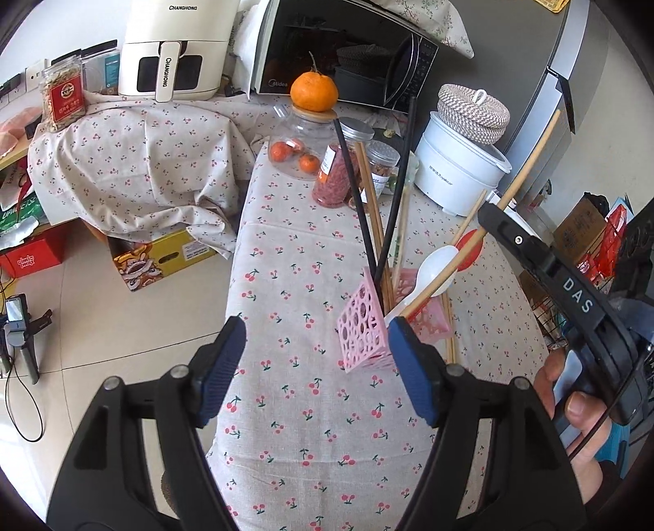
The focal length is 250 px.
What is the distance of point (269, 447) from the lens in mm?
181

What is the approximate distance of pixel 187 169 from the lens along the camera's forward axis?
459 mm

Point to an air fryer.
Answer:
(176, 49)

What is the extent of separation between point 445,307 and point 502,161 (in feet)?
1.247

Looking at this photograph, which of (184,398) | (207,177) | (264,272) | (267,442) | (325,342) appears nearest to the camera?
(184,398)

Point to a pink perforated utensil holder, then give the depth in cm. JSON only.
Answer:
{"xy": [363, 331], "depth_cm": 22.1}

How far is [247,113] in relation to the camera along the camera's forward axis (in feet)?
1.476

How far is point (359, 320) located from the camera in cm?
23.3

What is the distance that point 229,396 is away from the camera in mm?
207

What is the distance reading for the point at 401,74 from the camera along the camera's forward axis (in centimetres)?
48.6

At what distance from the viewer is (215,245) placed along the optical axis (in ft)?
1.934

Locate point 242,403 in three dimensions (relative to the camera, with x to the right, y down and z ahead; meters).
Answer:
(-0.070, 0.140, 0.204)

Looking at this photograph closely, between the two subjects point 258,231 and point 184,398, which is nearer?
point 184,398

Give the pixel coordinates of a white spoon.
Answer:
(433, 269)

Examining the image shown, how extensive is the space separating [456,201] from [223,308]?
2.005ft

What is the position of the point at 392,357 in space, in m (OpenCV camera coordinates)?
(0.076, 0.100, 0.228)

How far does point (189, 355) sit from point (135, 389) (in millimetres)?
513

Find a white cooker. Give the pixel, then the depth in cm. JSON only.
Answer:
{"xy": [462, 175], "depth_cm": 44.5}

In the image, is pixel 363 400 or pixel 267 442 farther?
pixel 363 400

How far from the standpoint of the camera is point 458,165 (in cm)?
43.6

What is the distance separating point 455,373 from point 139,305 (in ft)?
2.203
